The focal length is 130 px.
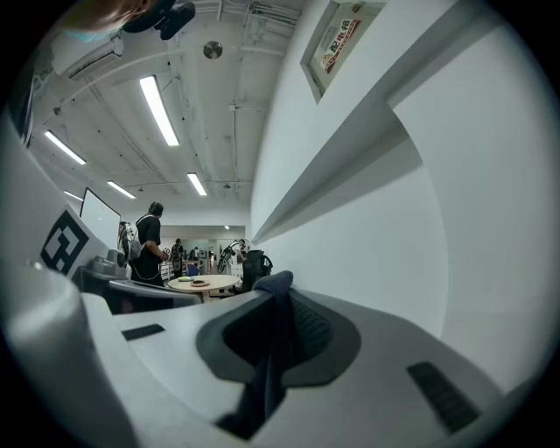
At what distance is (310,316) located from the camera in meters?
0.073

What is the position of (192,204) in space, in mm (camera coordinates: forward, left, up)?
(4337, 3346, 709)

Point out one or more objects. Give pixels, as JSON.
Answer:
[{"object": "dark blue fabric cloth", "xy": [274, 374]}]

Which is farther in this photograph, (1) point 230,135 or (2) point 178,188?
(2) point 178,188

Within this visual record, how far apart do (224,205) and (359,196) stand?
16.028 feet

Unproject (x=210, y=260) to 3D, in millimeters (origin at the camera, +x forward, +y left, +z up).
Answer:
(4784, 2890, -1475)

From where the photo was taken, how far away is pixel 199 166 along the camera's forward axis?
3.017m

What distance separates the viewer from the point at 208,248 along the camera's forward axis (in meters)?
4.822

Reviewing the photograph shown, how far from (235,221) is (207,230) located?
1.262m

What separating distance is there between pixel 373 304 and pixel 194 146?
141.92 inches

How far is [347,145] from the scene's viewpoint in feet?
1.267

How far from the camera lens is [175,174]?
10.346 ft

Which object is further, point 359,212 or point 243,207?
point 243,207

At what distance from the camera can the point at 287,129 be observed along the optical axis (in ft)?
2.500

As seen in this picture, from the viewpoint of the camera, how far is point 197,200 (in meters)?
4.389

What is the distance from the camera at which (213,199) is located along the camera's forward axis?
4.555m

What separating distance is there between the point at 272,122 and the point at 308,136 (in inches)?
42.73

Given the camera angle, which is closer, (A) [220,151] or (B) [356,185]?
(B) [356,185]
